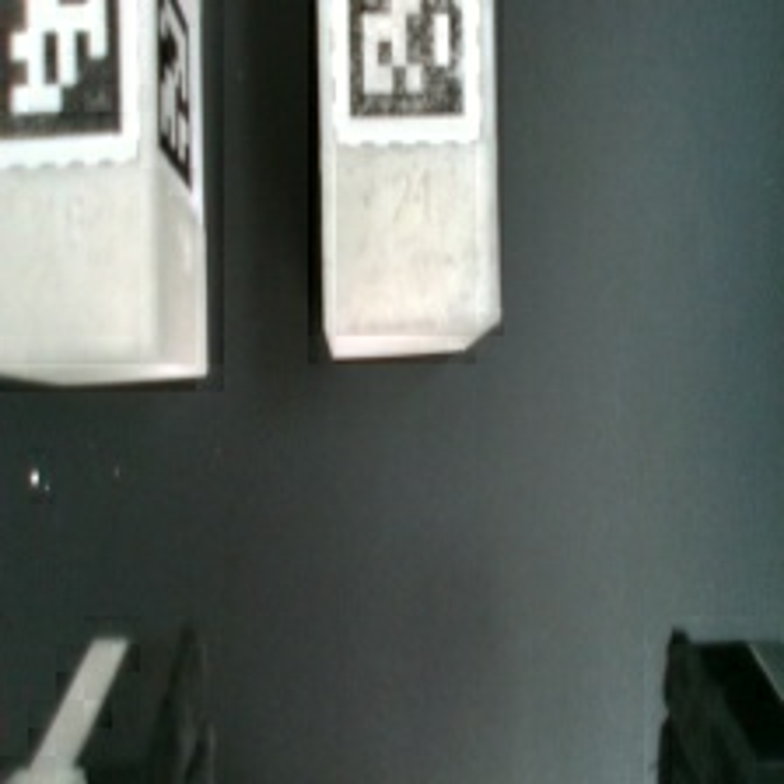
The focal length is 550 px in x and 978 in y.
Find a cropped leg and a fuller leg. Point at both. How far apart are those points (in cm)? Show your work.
Cropped leg: pixel (99, 211), depth ≈ 9.0 cm
Fuller leg: pixel (414, 176), depth ≈ 9.4 cm
Difference across the image ≈ 5.1 cm
Depth difference = 9.4 − 9.0 = 0.4 cm
Straight-line distance = √(difference across the image² + depth difference²) = √(5.1² + 0.4²) = 5.1 cm
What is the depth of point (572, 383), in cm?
12.8
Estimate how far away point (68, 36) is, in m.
0.089
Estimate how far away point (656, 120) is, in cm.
13.0
